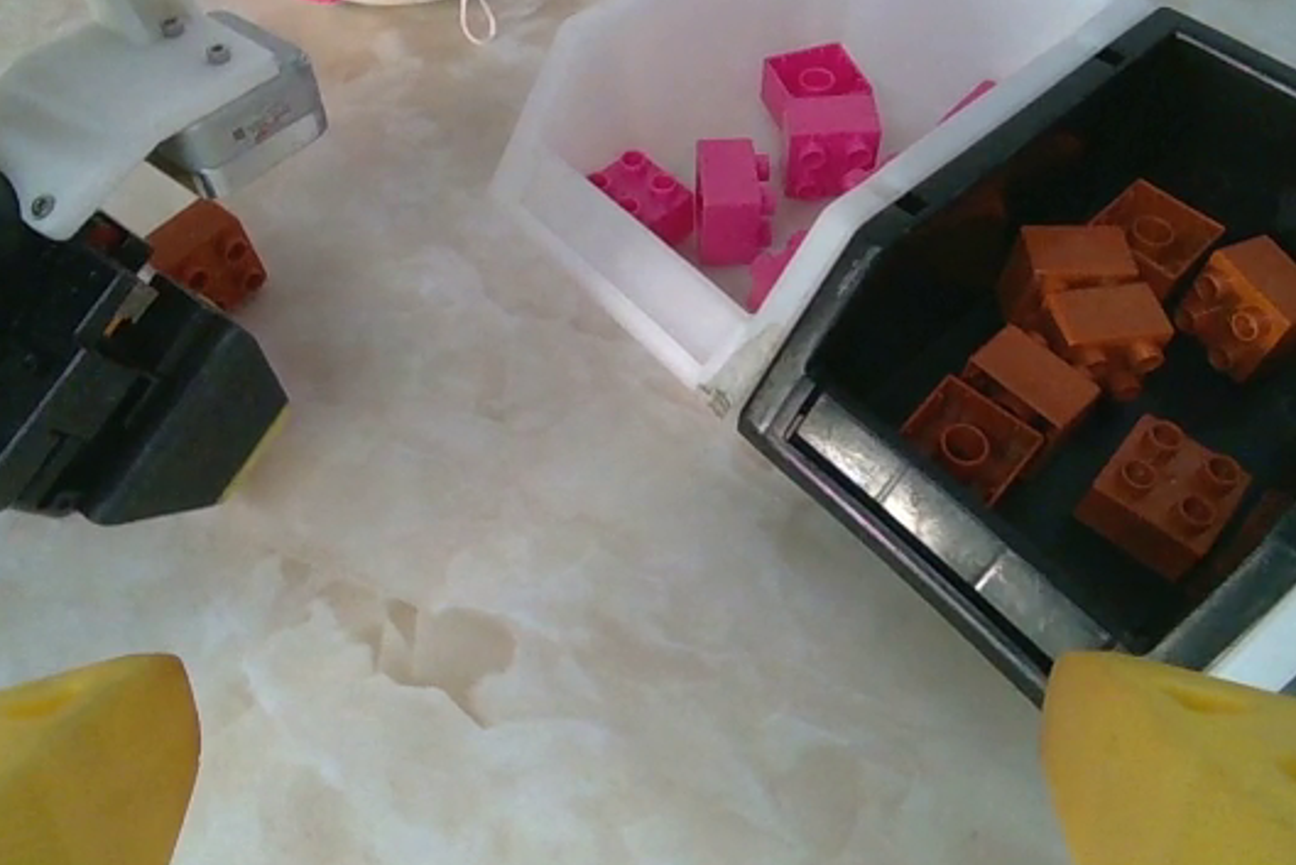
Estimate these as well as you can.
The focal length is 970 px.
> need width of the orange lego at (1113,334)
I'd say 3.2 centimetres.
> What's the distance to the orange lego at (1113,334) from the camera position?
I'd say 27.6 centimetres.
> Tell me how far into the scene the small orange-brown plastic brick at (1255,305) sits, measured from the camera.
The depth is 28.4 centimetres.
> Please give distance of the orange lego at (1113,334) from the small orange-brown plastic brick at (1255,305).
Just about 4.8 centimetres.
